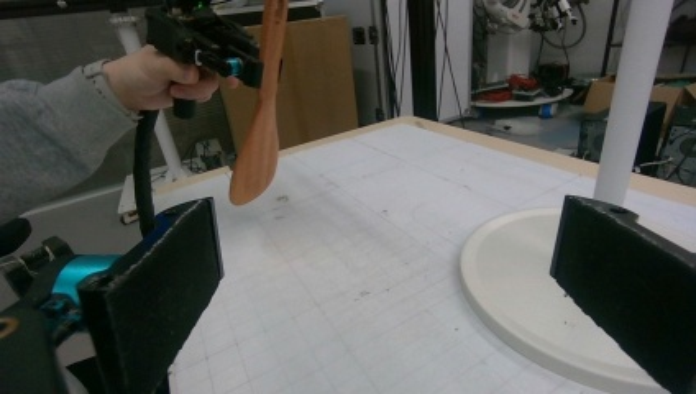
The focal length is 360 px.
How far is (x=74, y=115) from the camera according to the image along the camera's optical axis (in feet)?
1.167

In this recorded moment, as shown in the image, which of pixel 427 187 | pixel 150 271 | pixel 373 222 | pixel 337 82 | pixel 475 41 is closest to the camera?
pixel 150 271

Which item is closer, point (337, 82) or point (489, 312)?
point (489, 312)

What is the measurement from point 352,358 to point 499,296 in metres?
0.121

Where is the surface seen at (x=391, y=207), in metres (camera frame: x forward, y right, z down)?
(0.448, 0.055, 0.014)

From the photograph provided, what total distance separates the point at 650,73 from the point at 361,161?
420 mm

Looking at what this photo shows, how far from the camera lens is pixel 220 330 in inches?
11.58

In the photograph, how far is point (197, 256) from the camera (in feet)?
0.255

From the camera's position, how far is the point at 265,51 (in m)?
0.305

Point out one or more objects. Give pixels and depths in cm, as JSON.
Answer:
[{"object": "spatula", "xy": [261, 115], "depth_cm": 34.1}]

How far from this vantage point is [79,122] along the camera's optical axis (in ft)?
1.181

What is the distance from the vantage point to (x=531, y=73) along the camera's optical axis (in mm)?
3236

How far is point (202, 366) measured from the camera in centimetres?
26.4

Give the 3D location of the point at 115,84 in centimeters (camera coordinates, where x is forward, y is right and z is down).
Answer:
(36.5, -23.9, -11.5)

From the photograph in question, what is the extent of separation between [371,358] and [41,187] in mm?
370

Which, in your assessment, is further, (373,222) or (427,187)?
(427,187)

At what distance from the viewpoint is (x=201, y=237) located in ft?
0.262

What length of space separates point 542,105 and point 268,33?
120.89 inches
